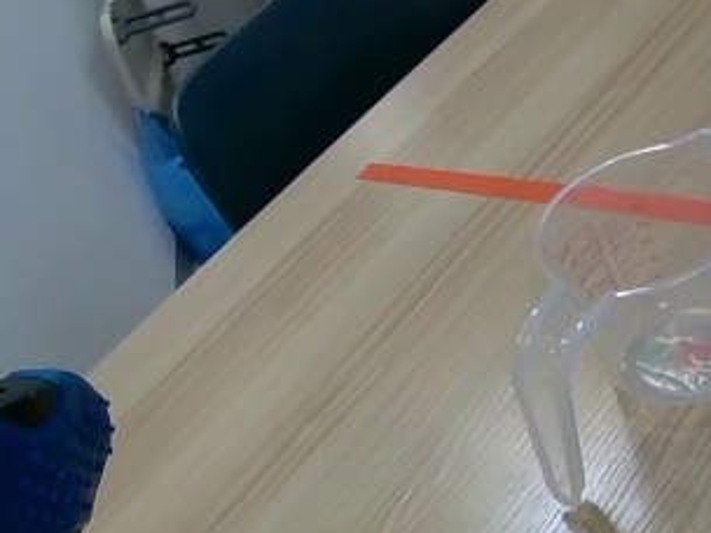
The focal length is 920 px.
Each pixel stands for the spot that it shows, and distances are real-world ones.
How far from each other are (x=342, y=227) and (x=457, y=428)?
23.8cm

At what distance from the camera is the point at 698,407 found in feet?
1.294

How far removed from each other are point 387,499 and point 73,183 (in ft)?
4.909

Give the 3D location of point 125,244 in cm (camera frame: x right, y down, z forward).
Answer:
(-46.8, -4.1, 191.9)

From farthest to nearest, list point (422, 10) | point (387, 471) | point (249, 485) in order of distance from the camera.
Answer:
1. point (422, 10)
2. point (249, 485)
3. point (387, 471)

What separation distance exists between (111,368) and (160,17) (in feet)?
5.963

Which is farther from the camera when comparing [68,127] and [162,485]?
[68,127]

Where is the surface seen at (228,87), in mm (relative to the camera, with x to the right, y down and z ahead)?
(-108, -151, 815)

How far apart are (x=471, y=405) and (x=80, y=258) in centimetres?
131.3

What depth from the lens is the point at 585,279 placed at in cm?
42.2

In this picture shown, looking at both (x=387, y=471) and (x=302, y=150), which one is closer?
(x=387, y=471)

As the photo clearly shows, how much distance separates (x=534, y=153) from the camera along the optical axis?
2.040ft

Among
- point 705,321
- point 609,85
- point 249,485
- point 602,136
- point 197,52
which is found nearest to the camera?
point 705,321

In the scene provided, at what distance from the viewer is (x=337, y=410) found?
50.3 centimetres

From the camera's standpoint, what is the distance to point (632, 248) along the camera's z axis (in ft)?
1.407

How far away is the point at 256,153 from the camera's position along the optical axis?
0.810m

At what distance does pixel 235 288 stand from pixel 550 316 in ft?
1.099

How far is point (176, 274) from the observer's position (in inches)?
83.83

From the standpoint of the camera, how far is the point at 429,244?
1.939ft

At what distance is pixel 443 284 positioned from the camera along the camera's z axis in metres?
0.552

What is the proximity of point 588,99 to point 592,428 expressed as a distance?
305 millimetres

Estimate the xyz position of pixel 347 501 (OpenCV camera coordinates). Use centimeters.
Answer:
(-0.4, 11.6, 44.5)

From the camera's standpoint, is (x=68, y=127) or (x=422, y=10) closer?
(x=422, y=10)
